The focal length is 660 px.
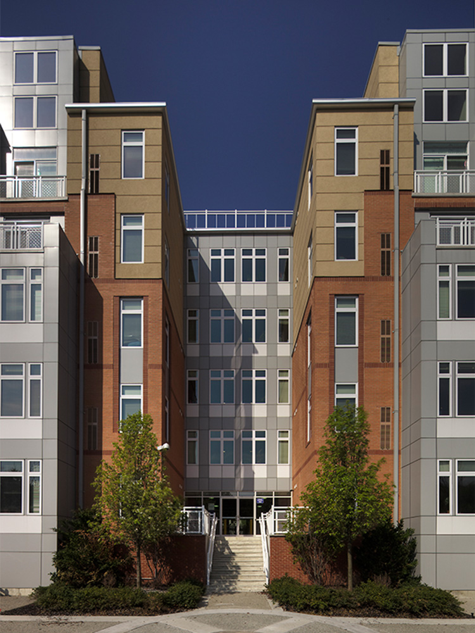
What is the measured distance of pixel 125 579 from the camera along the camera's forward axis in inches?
837

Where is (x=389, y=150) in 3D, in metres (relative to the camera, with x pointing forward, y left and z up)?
(25.16, -5.83, 6.39)

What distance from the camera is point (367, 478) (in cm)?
2003

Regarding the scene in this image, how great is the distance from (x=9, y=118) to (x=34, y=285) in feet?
34.1

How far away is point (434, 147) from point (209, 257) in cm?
1373

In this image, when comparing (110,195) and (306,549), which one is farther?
(110,195)

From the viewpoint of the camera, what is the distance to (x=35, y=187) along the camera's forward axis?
26.2 meters

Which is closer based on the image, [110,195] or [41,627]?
[41,627]

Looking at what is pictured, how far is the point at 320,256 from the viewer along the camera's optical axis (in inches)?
977

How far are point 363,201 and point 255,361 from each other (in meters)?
12.8

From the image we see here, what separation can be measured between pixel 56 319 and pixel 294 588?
37.2 feet

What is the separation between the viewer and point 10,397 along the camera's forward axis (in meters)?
21.5

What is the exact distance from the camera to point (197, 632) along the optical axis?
51.9ft

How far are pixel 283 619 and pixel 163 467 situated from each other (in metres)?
6.19

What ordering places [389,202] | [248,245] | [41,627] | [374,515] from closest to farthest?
[41,627] → [374,515] → [389,202] → [248,245]

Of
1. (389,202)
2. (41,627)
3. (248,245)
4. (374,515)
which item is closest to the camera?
(41,627)

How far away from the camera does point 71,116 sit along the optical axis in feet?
85.1

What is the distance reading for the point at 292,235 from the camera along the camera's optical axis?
3625cm

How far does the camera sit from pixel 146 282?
2492 centimetres

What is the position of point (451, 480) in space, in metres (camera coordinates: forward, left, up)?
(20.38, -6.65, -5.09)

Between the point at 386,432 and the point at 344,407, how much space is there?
1.74 m

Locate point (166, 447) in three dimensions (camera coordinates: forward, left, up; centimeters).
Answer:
(2127, 231, -427)

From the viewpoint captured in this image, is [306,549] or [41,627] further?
[306,549]
